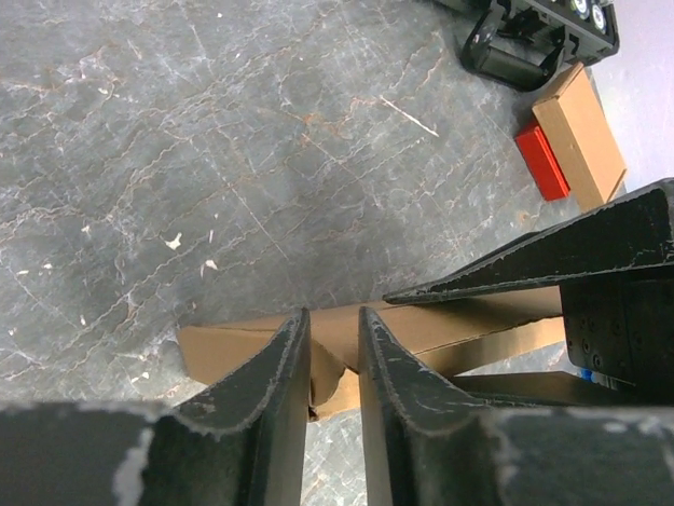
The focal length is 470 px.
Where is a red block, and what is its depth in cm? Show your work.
Location: (532, 145)
Edges: (525, 128), (559, 198)
Size in the image = sqrt((559 - 525)^2 + (198 - 128)^2) = 78 px
True size: about 8.3 cm
Distance = focal length * true size / size in the image = 470 * 8.3 / 78 = 50.0 cm
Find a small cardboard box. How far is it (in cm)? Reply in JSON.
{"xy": [466, 333], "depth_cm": 19.1}
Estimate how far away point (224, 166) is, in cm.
29.3
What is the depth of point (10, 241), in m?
0.22
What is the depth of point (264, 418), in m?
0.07
